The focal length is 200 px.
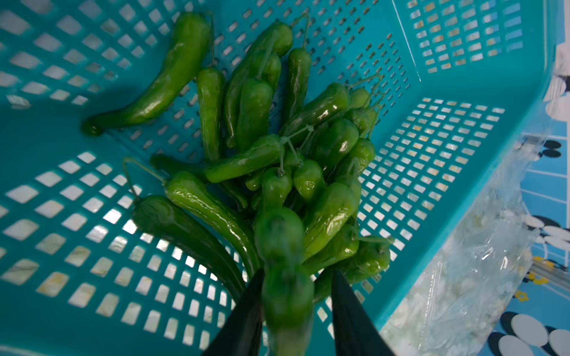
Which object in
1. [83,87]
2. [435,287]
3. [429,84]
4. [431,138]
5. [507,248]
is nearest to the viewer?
[83,87]

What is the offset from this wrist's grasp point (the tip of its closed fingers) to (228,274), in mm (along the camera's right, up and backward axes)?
(-45, -19, -43)

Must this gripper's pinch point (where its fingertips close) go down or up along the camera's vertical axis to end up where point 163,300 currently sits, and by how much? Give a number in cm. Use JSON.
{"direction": "down", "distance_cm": 2.9}

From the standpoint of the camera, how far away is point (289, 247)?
0.093 metres

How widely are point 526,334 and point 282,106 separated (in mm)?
1060

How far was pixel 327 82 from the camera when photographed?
20.9 centimetres

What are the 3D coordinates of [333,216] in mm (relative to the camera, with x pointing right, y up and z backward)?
(26, -29, -128)

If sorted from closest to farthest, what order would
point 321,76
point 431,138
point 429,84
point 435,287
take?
point 321,76, point 431,138, point 429,84, point 435,287

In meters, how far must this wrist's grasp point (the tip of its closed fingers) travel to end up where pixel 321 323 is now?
0.100

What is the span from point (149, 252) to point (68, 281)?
3.9 centimetres

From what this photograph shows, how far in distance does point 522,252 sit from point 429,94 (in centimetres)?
75.5

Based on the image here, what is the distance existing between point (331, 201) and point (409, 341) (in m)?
0.490

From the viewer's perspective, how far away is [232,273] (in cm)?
13.9

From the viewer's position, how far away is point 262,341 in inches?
4.76

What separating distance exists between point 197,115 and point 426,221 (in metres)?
0.219

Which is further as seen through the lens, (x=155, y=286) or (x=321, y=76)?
(x=321, y=76)

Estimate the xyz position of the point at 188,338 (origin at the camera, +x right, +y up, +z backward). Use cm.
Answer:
(-6.7, -10.2, -12.7)

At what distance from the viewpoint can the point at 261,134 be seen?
150 millimetres

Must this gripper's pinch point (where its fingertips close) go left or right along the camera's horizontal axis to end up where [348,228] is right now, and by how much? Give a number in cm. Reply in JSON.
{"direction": "right", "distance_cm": 3.8}

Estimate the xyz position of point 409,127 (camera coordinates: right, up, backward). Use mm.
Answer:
(145, 48, -249)

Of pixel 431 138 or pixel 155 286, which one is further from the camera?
pixel 431 138

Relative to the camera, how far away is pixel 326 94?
6.37 inches

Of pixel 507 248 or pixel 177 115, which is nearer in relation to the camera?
pixel 177 115

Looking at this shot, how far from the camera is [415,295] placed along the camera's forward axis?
0.391 m

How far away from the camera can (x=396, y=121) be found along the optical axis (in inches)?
10.32

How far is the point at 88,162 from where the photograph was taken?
0.411ft

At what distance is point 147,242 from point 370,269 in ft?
0.500
